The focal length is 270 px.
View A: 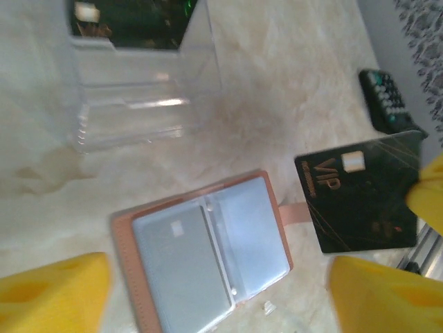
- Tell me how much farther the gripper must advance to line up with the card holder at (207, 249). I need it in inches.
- approx. 3.8 inches
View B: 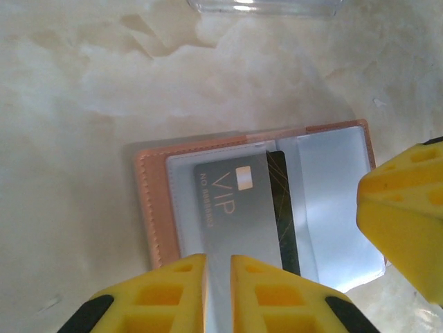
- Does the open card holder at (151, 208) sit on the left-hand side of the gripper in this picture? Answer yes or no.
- yes
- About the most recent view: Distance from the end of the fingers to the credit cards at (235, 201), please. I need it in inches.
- approx. 1.8 inches
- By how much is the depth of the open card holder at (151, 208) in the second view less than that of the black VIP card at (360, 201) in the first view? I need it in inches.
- 0.9 inches
